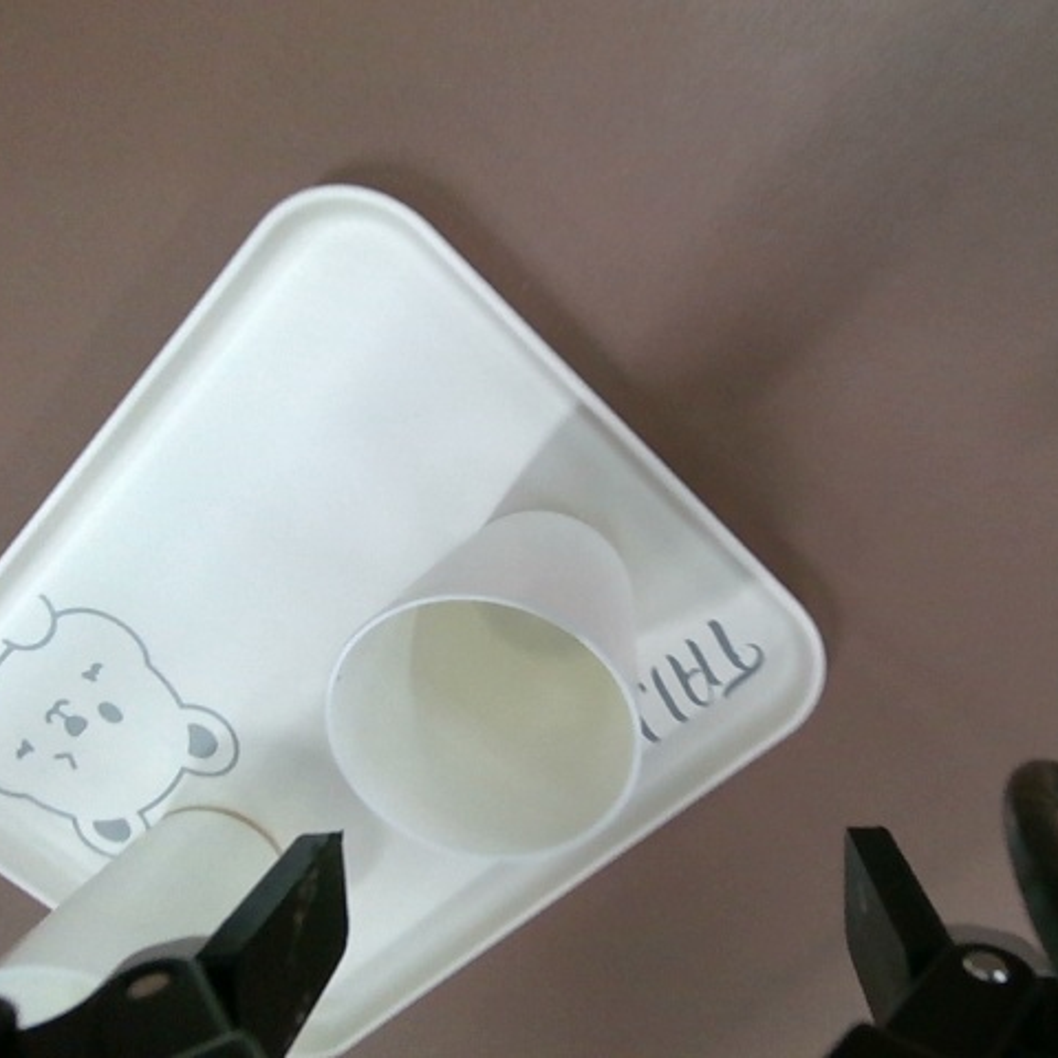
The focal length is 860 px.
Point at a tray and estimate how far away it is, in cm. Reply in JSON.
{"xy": [349, 406], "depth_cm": 26.4}
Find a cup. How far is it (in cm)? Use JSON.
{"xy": [157, 898], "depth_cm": 27.7}
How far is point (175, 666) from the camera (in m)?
0.31
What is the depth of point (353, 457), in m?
0.27
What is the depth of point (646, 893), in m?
0.33
